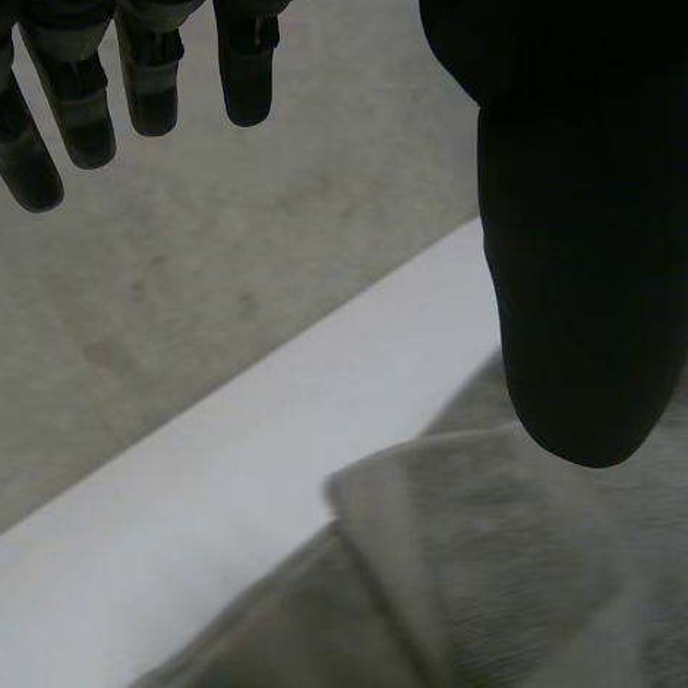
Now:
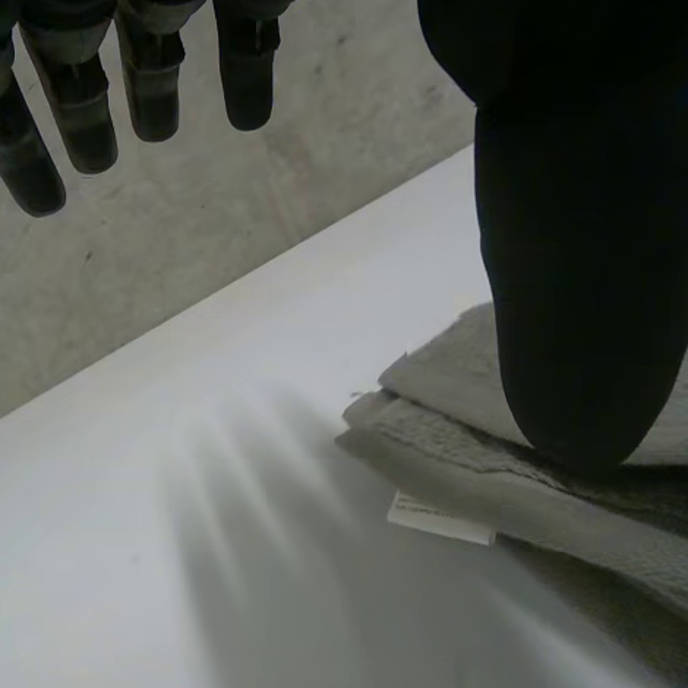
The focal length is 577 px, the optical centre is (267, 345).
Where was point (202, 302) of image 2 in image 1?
[23, 523]
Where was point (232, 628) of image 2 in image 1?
out of view
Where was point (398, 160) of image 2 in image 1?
[222, 361]
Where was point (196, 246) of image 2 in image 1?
[16, 463]
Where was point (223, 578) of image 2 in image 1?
out of view
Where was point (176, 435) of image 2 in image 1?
out of view
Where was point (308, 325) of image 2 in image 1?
[125, 564]
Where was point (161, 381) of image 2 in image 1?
out of view
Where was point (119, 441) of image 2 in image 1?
out of view
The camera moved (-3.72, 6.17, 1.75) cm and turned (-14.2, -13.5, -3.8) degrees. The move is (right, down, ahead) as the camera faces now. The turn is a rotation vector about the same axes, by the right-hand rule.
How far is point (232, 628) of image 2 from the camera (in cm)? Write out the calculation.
In image 1: out of view, so can't triangulate
Depth ~ 21.4 cm
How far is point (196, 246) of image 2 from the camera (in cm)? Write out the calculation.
In image 1: (16, 463)
Lens distortion: small
Corrected for the turn = (16, 463) rotated by (14.2, 13.5, 3.8) degrees = (166, 304)
Disparity in y = 304 - 246 = 58 px
Pixels from centre = 304 - 345 = -41 px
Depth = (focal length * move down - pixels from centre * move ahead) / disparity = (577 * 6.17 - (-41) * 1.75) / 58 = (3560.09 - (-71.75)) / 58 = 3631.84 / 58 = 62.6 cm
